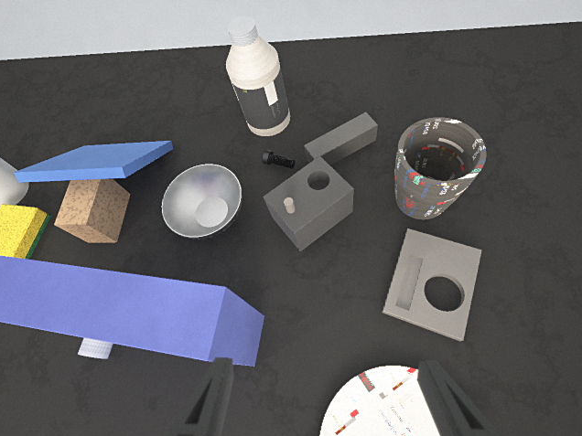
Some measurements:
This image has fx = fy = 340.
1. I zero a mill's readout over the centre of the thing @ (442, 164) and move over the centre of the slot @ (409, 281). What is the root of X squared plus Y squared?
0.107 m
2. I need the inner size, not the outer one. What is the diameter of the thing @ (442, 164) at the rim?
0.068 m
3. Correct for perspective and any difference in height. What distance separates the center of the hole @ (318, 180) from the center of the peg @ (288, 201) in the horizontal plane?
0.045 m
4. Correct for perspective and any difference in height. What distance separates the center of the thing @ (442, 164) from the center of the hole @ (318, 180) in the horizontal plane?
0.117 m
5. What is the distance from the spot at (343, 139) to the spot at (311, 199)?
0.105 m
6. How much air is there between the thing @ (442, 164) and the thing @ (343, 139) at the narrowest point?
0.064 m
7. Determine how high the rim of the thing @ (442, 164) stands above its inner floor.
0.088 m
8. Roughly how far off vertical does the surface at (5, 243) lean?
90 degrees
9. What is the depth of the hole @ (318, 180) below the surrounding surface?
0.021 m
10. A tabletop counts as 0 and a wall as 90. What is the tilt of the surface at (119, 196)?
90 degrees
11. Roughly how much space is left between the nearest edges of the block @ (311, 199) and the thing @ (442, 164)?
0.045 m
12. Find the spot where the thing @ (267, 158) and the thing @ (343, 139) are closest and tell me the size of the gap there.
0.016 m
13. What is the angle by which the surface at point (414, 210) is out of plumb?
8 degrees
